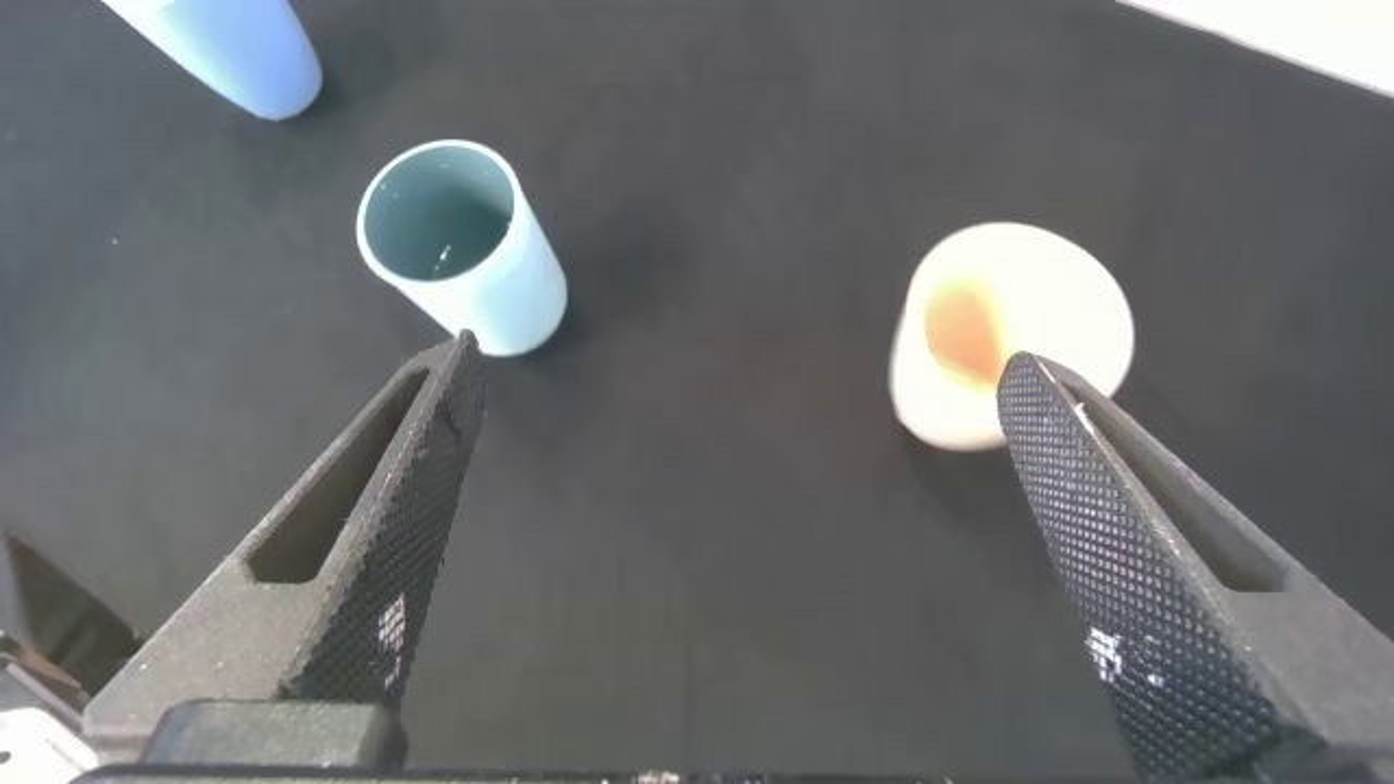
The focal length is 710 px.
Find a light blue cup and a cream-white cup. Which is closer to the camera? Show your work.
Light blue cup: pixel (451, 240), depth ≈ 35.3 cm
Cream-white cup: pixel (1053, 297), depth ≈ 27.8 cm
Compare the depths: 27.8 < 35.3
Closer: cream-white cup
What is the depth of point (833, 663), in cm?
32.0
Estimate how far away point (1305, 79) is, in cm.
40.3
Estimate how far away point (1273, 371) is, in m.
0.349
